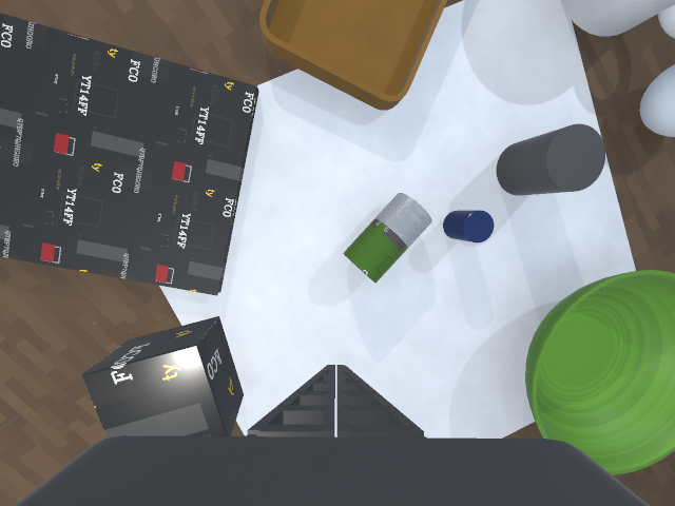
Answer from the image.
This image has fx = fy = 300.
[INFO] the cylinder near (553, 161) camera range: 19.5 centimeters.
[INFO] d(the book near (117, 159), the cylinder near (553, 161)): 28.7 centimeters.
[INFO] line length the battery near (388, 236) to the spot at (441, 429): 19.1 centimeters.
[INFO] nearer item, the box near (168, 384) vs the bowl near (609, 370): The box.
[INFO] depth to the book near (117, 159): 20.1 centimeters.
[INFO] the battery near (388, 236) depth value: 20.7 centimeters.
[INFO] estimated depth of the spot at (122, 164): 20.1 centimeters.
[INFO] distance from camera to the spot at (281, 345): 24.2 centimeters.
